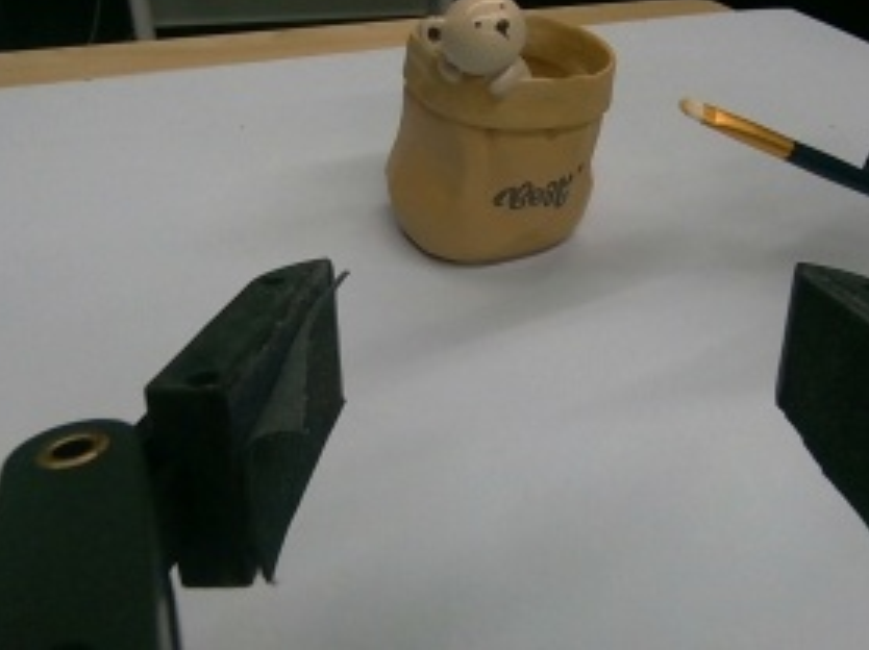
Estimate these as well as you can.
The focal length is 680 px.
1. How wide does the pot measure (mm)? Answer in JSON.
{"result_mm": 73}
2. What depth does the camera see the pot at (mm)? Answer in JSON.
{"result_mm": 242}
